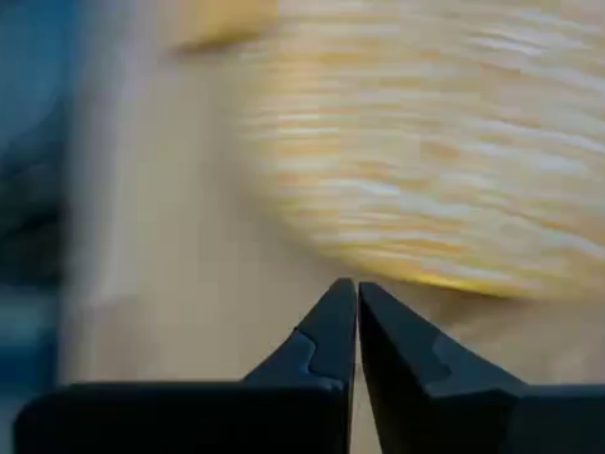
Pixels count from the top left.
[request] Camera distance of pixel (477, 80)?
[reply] 7.6in.
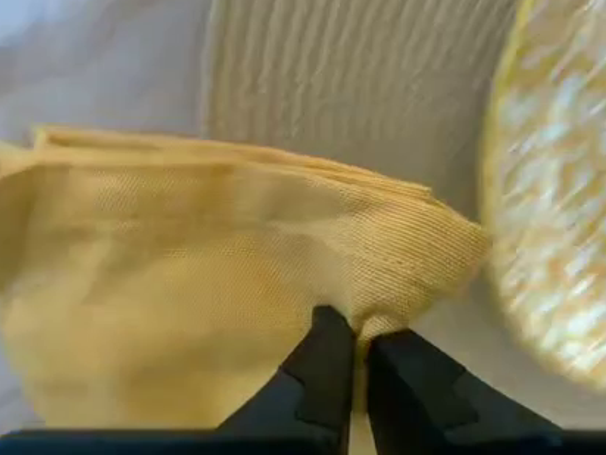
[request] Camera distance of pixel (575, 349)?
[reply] 7.7in.
